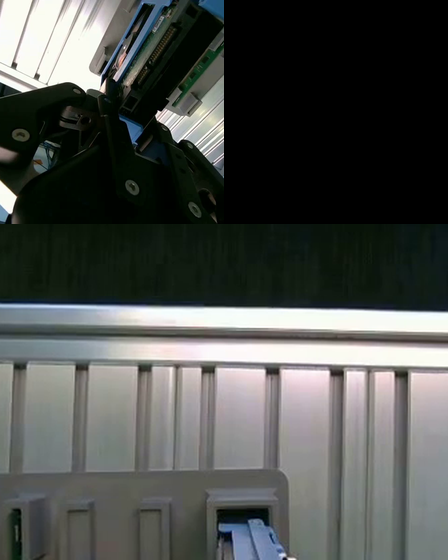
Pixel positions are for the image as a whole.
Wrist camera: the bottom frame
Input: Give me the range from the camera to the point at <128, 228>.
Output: The depth is 116.7cm.
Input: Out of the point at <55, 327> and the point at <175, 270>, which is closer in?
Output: The point at <55, 327> is the nearer one.
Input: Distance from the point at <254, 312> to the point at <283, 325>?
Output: 2.0cm
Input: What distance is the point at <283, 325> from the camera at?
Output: Depth: 32.8cm.
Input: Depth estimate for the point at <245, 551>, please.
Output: Roughly 18.7cm from the viewpoint.
